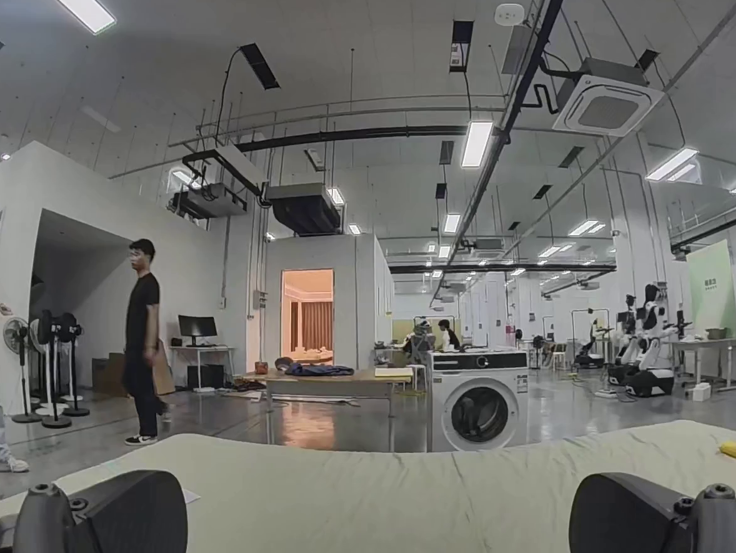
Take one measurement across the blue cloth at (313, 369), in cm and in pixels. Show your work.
Real size: about 39.1 cm
Edge pixels: (286, 368), (353, 372)
Size in pixels = sqrt((353 - 286)^2 + (372 - 368)^2) = 67 px
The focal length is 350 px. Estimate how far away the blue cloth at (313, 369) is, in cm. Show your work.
Depth = focal length * real size / size in pixels = 350 * 39.1 / 67 = 204.3 cm
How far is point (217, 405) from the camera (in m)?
4.537
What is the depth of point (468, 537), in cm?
54.6
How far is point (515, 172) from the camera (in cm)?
860.0
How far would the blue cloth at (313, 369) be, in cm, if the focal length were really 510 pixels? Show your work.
Depth = focal length * real size / size in pixels = 510 * 39.1 / 67 = 297.6 cm
